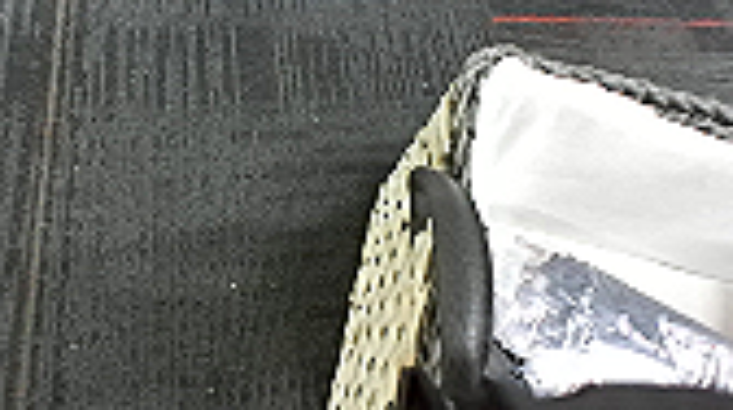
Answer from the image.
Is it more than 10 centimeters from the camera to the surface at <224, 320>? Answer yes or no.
Yes
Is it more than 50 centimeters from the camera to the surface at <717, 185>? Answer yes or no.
No
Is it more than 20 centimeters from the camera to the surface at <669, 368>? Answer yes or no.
Yes
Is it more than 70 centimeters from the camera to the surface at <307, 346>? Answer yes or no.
No
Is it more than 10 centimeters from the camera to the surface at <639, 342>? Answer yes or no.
Yes
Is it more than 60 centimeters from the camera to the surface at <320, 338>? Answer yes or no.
No
